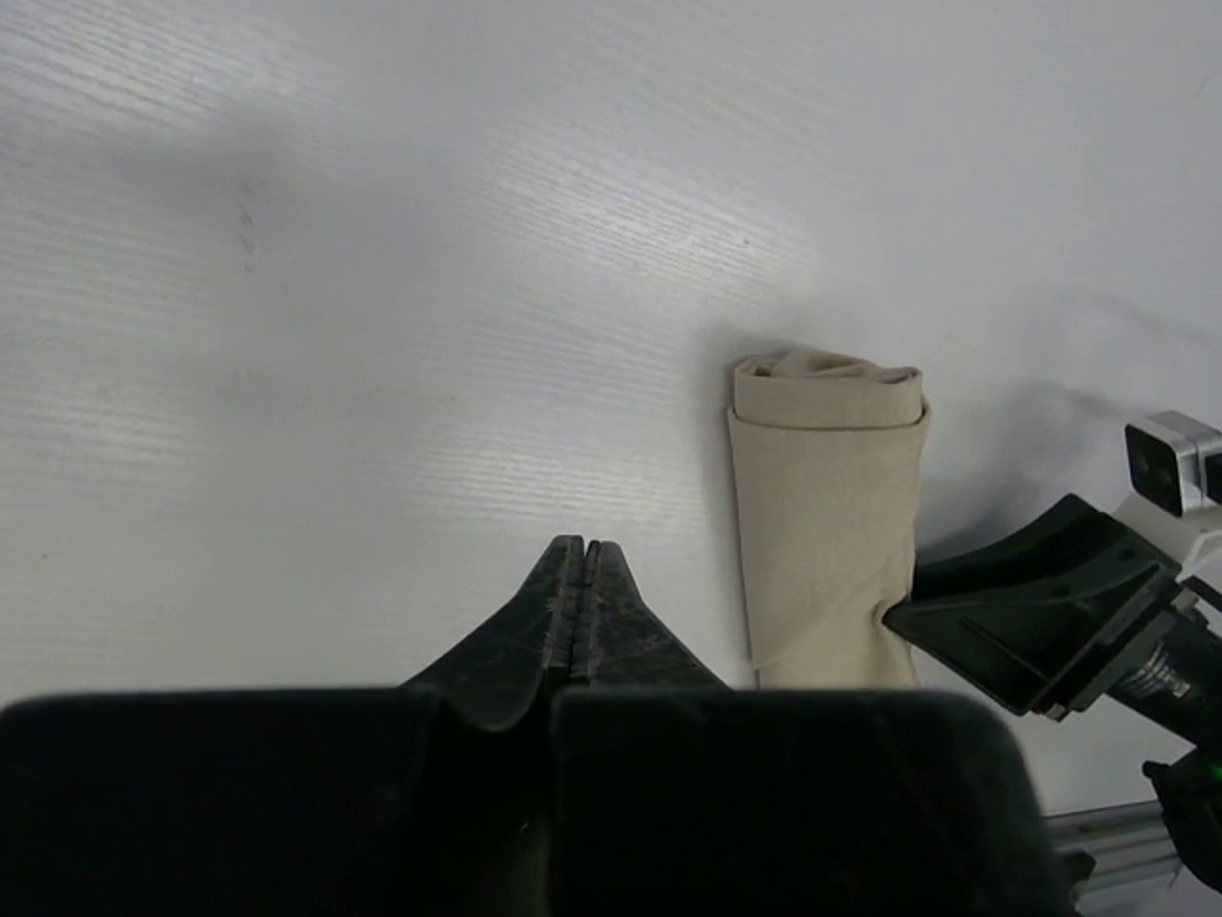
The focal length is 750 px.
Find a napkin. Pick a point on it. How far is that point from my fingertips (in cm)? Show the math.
Where the fingertips would meet: at (587, 550), depth ≈ 14.9 cm
Napkin: at (825, 516), depth ≈ 31.6 cm
Ahead = object depth − fingertip depth = 31.6 − 14.9 = 16.7 cm
Right of the fingertips ≈ 9.4 cm
Down from the fingertips ≈ 0.4 cm
Distance = √(ahead² + right² + down²) = √(16.7² + 9.4² + 0.4²) = 19.2 cm
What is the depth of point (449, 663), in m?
0.086
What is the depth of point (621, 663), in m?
0.084
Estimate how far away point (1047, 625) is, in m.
0.345
